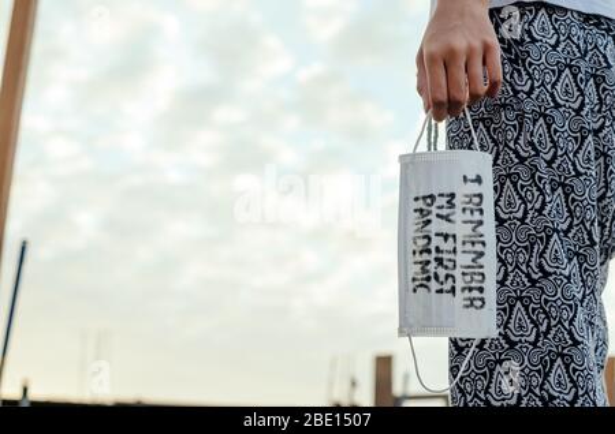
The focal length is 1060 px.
(1) How long is the white surgical mask at pixel (x=446, y=246), as best you can tell, in inches? Return JSON.
Solution: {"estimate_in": 10.5}
(2) In the real world, how wide is the white surgical mask at pixel (x=446, y=246), in inches? Return JSON.
Solution: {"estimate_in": 3.6}
